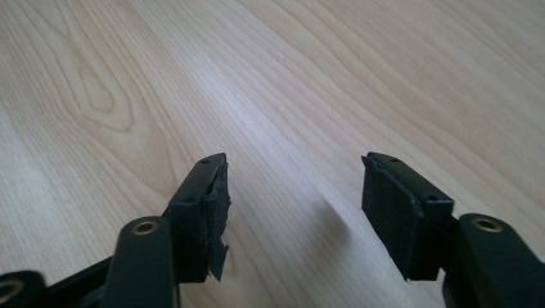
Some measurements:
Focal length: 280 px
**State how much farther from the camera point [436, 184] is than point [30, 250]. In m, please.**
0.036 m more distance.

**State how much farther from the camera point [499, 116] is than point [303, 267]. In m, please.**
0.050 m more distance.

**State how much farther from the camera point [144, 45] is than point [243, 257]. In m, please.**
0.042 m more distance.

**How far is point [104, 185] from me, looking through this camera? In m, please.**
It's 0.117 m away.

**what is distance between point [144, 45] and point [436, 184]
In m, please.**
About 0.170 m apart.

